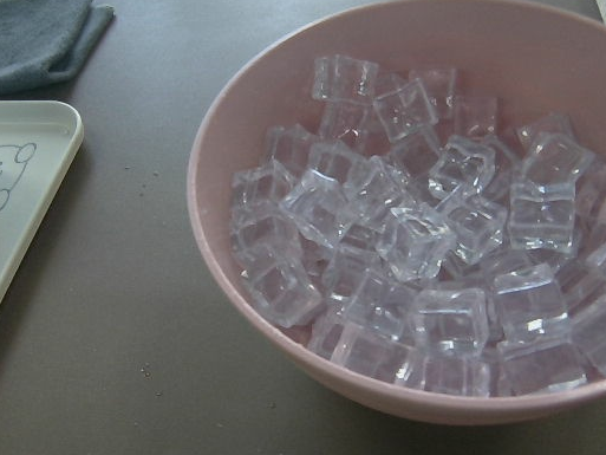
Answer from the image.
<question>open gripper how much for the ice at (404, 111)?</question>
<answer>In reality, the ice at (404, 111) is 24mm wide.</answer>
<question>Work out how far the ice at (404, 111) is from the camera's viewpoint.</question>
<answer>Along the camera's viewing axis, the ice at (404, 111) is 262mm out.</answer>
